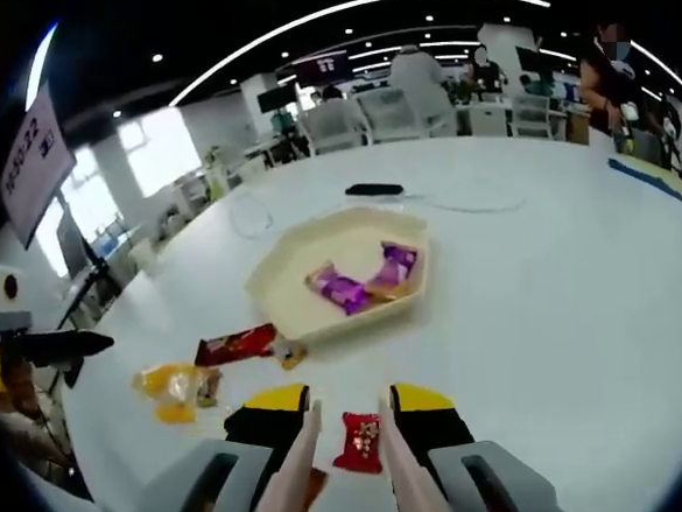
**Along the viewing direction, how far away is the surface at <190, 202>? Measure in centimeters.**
I'd estimate 382.2 cm.

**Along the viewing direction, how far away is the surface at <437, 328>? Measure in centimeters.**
I'd estimate 18.9 cm.

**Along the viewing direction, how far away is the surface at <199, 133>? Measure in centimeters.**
I'd estimate 426.0 cm.

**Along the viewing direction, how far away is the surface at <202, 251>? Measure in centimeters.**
I'd estimate 49.2 cm.

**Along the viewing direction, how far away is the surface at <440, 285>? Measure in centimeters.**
I'd estimate 22.6 cm.

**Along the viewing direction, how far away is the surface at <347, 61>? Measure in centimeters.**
I'd estimate 208.1 cm.

